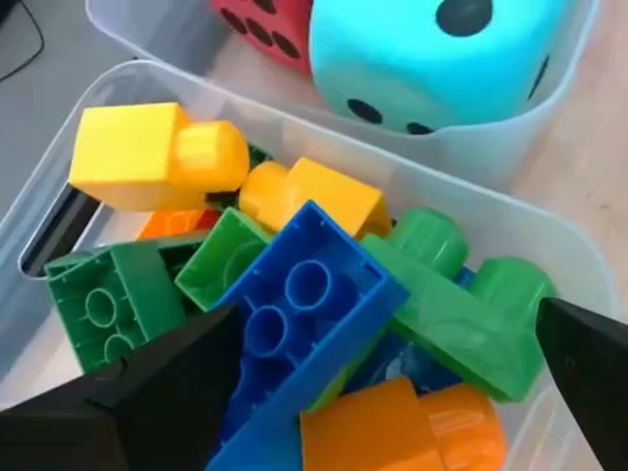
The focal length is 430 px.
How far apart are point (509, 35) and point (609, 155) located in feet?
0.293

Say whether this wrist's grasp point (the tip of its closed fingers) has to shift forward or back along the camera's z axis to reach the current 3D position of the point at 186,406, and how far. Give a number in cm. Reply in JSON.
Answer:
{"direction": "back", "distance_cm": 2.9}

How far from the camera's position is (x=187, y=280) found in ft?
0.442

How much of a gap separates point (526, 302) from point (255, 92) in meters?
0.178

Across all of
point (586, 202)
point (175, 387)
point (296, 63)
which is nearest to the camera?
point (175, 387)

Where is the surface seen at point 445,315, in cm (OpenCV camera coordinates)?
(3.4, 2.1, 10.6)

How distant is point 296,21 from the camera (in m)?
0.186

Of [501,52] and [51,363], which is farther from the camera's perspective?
[51,363]

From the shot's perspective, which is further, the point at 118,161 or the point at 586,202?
the point at 586,202

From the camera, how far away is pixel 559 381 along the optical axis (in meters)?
0.093

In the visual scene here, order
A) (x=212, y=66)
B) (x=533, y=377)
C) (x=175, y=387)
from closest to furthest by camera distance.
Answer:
(x=175, y=387) → (x=533, y=377) → (x=212, y=66)

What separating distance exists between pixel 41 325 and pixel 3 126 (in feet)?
0.452

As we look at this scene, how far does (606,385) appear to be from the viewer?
78 millimetres

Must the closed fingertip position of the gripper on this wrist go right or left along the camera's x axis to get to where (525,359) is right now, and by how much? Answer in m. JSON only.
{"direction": "right", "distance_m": 0.033}

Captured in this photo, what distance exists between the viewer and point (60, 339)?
0.236 meters

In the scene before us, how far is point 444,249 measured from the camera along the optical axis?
116 millimetres

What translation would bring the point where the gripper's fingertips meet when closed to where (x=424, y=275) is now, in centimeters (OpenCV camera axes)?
(1.0, -1.0, 0.2)

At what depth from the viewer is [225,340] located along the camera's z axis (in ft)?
0.313

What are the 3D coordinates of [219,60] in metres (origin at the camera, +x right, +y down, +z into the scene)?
(-0.053, -0.098, 0.244)

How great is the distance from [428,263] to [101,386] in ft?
0.266

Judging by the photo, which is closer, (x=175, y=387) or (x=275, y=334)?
(x=175, y=387)

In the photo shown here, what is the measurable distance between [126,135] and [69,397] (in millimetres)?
103

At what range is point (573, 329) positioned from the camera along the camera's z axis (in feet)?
0.286

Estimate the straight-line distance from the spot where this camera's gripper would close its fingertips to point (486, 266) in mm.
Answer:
32

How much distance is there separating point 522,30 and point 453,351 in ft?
0.299

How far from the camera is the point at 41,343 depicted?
239mm

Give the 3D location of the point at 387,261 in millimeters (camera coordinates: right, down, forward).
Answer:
(20, 7, 114)
